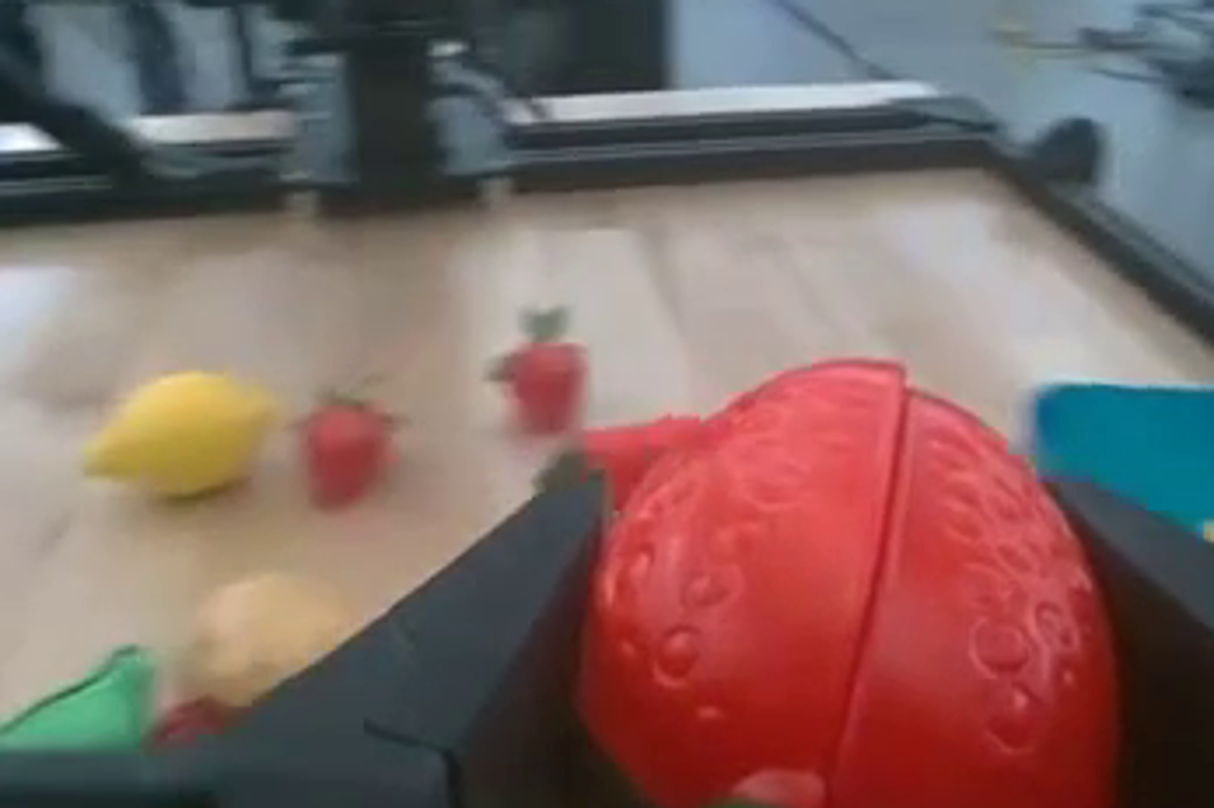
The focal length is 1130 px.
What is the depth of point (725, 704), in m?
0.07
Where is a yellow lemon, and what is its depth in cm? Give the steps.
Position in the image: (176, 445)
Opposite edges: (116, 412), (256, 456)
Apparent size = √((256 - 116)² + (456 - 412)²) = 147 px
Actual size ≈ 4.9 cm
Distance = focal length × actual size / apparent size = 1130 × 4.9 / 147 = 37.7 cm
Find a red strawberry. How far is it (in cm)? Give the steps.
Position in the image: (344, 431)
Opposite edges: (348, 400), (348, 501)
Apparent size = 501 - 400 = 101 px
Actual size ≈ 3.6 cm
Distance = focal length × actual size / apparent size = 1130 × 3.6 / 101 = 40.3 cm
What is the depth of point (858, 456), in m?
0.08
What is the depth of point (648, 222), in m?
0.64
